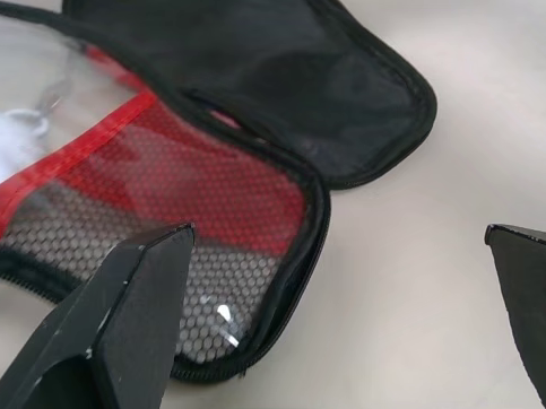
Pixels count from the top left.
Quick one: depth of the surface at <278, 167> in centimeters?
22.1 centimetres

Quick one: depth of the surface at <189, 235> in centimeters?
10.4 centimetres

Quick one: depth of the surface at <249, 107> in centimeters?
25.7 centimetres

